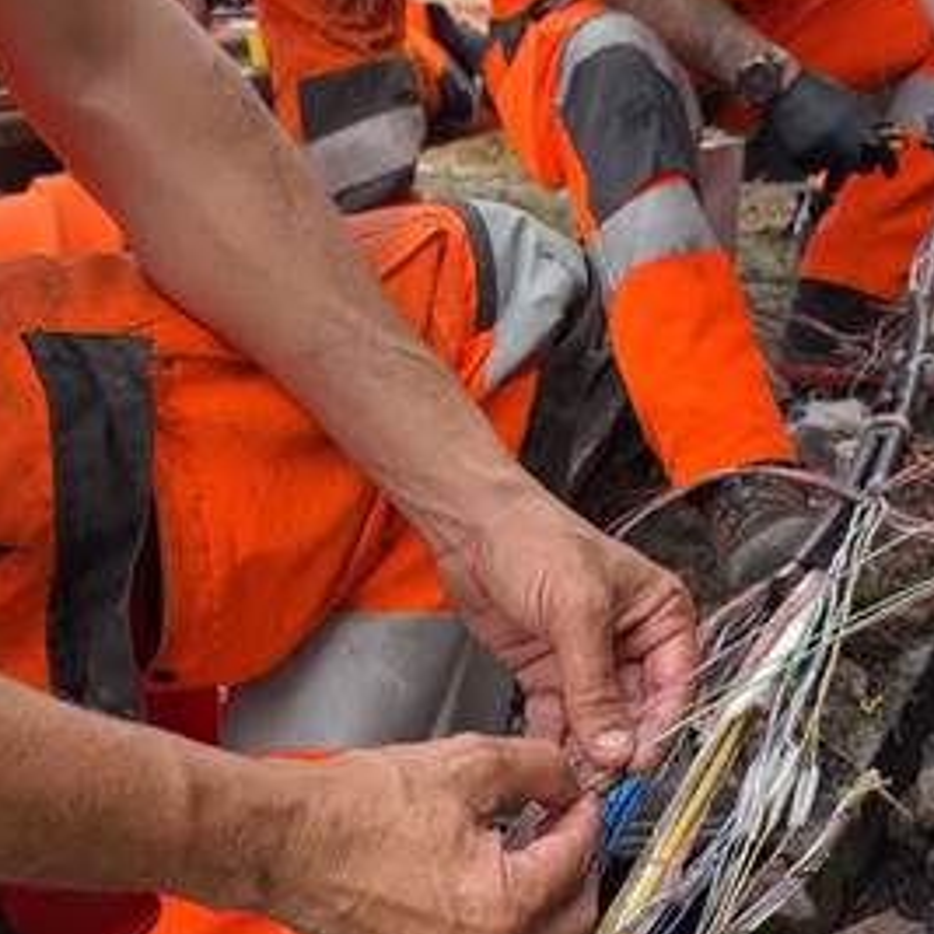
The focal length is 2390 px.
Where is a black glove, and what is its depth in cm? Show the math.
Location: (823, 131)
Endpoints: (767, 117), (897, 152)
Size in pixels = sqrt((897 - 767)**2 + (152 - 117)**2) = 135 px
Physical size ~ 13.5 cm
Depth = focal length * physical size / size in pixels = 2390 * 13.5 / 135 = 239.0 cm
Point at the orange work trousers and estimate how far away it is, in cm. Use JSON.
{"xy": [288, 641], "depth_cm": 134.5}
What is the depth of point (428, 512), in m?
1.355
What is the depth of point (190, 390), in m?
1.333
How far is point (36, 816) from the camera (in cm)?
103.0
